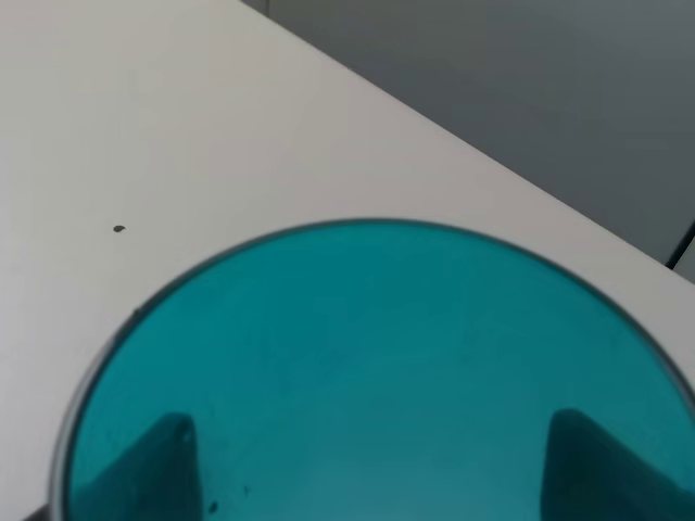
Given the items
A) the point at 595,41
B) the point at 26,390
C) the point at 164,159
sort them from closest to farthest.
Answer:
the point at 26,390, the point at 164,159, the point at 595,41

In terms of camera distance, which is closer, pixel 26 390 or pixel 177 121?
pixel 26 390

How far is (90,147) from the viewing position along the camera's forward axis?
0.287 meters

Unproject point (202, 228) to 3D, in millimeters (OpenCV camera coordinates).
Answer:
(-59, -13, 265)

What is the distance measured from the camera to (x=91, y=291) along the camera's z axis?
23.6 cm

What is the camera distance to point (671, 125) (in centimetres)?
39.3

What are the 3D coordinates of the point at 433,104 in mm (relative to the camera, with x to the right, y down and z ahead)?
(63, -119, 501)

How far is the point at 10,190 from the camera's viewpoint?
0.863ft

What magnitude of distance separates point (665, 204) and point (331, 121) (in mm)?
230

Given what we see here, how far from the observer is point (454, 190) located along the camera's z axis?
304 millimetres

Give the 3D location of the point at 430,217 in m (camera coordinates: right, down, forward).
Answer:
(0.035, -0.019, 0.289)

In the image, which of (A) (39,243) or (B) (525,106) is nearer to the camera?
(A) (39,243)

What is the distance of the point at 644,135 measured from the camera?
0.407 meters

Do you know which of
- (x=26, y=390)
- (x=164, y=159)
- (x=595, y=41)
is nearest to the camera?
(x=26, y=390)

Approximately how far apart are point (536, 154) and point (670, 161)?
8.9cm

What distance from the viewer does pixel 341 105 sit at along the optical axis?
33.7cm

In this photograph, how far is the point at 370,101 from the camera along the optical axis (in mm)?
342

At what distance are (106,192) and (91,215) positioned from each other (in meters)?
0.014

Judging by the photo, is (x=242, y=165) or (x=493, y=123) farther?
(x=493, y=123)

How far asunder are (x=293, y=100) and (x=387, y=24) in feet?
0.632

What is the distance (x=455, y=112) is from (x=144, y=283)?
31.5 cm

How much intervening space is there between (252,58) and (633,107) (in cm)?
22.9

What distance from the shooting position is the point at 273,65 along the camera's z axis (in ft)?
1.155
